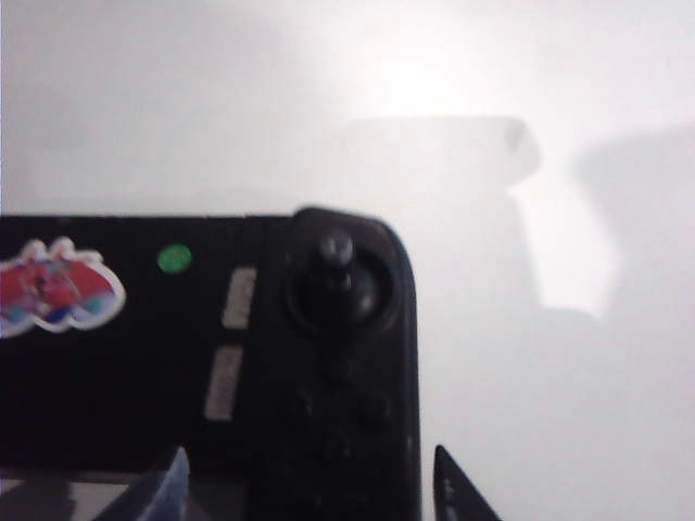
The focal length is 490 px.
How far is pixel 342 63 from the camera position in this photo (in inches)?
9.20

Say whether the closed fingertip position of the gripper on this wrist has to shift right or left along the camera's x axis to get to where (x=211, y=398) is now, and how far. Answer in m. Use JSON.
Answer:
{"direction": "left", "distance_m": 0.028}

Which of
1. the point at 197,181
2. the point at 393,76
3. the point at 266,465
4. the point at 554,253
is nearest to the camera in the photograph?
the point at 266,465

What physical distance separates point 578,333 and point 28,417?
6.42 inches

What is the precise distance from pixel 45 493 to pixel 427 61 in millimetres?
221

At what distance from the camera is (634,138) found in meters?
0.201

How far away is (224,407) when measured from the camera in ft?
0.415

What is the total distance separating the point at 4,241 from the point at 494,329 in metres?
0.162

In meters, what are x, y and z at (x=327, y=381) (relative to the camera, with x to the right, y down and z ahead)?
(-0.006, 0.030, 0.120)

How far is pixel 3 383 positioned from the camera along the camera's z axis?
0.444 ft

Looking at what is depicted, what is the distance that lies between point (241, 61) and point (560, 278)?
0.175 metres

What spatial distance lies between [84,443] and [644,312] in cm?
17.2

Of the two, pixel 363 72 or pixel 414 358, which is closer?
pixel 414 358

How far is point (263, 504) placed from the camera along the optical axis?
0.109 metres

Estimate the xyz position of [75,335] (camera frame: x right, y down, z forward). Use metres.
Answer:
(-0.079, 0.022, 0.141)

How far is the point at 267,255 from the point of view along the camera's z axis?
0.477 feet

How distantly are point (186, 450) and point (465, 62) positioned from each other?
197mm

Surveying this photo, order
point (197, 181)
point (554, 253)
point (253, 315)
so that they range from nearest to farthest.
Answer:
point (253, 315), point (554, 253), point (197, 181)

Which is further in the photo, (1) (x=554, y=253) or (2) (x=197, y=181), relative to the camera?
(2) (x=197, y=181)

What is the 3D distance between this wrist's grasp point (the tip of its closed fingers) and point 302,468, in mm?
18

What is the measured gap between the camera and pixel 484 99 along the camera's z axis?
217 mm

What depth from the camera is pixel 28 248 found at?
15.8cm

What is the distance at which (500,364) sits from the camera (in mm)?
159

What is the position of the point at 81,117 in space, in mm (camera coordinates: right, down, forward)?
(-124, -64, 226)

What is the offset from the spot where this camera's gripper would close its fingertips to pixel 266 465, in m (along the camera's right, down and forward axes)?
(-0.011, 0.010, 0.017)

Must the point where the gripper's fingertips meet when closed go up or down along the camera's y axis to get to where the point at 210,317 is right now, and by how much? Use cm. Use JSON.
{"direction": "up", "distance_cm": 2.0}

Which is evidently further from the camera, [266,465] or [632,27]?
[632,27]
